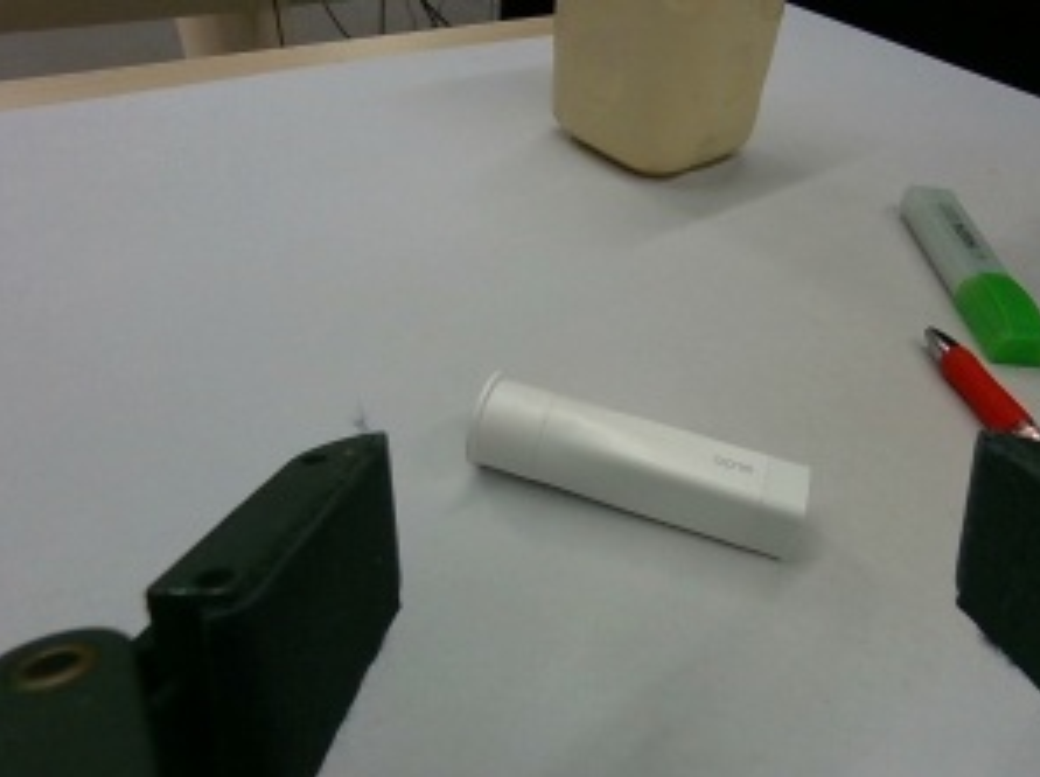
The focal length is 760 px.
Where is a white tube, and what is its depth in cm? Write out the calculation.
Position in the image: (649, 467)
Edge pixels: (474, 416), (802, 515)
Apparent span = √((802 - 474)² + (515 - 416)²) = 343 px
True span ≈ 8.8 cm
Distance = focal length · true span / apparent span = 760 · 8.8 / 343 = 19.5 cm
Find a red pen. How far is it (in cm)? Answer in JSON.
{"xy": [992, 404], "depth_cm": 24.8}
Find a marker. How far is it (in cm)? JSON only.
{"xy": [999, 309], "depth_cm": 28.2}
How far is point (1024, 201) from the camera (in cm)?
39.4
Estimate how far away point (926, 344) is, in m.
0.286
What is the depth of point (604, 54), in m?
0.332
